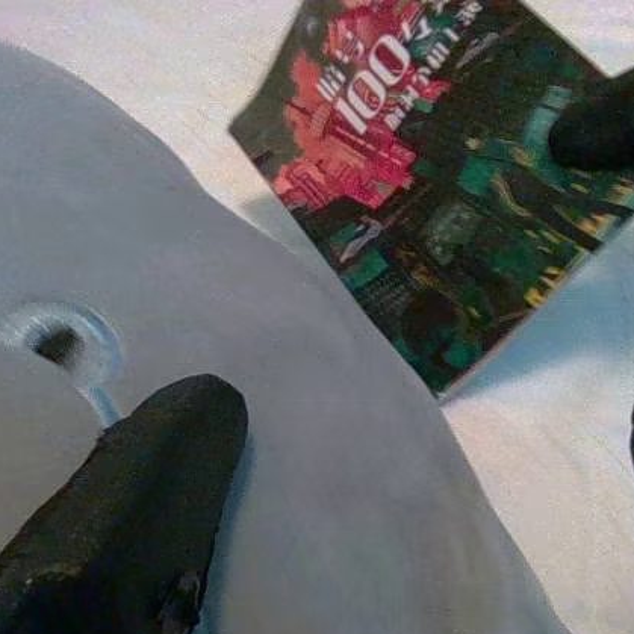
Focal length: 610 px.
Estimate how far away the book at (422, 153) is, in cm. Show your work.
True size ≈ 14.5 cm
Edge pixels: (320, 251), (553, 29)
Apparent size = √((553 - 320)² + (251 - 29)²) = 322 px
Distance from the camera = focal length × true size / apparent size = 610 × 14.5 / 322 = 27.5 cm
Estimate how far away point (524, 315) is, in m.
0.254
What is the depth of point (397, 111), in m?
0.279
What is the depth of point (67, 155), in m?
0.174
